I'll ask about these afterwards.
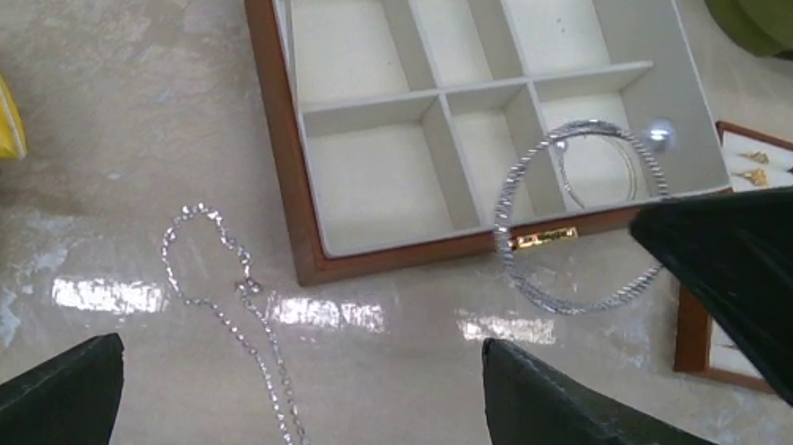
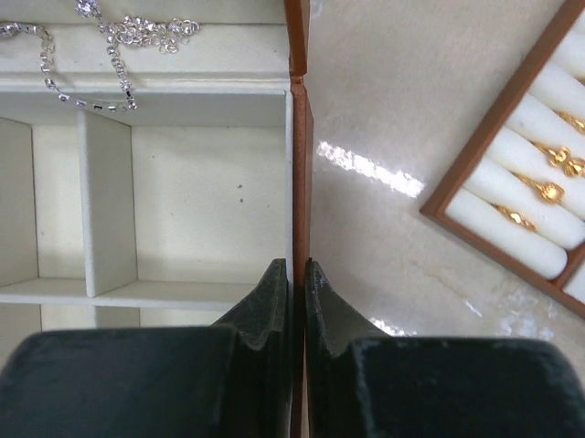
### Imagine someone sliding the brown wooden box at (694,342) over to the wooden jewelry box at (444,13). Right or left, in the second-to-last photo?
left

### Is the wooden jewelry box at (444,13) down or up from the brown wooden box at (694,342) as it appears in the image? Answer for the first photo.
up

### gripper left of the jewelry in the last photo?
yes

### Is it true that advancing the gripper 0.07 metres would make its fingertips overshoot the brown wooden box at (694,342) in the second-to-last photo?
no

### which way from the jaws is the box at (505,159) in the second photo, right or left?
right

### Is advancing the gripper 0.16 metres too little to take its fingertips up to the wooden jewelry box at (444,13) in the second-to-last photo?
yes

